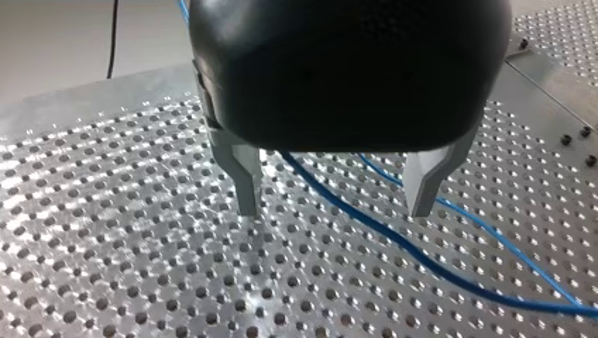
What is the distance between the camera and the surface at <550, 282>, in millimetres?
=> It's about 321 mm away.
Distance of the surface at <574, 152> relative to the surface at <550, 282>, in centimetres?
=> Somewhere around 16 cm.
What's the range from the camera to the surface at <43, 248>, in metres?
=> About 0.30 m.
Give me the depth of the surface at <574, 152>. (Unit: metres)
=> About 0.42 m.
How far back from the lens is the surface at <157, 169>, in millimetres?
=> It's roughly 359 mm from the lens.
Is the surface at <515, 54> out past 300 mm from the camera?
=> Yes
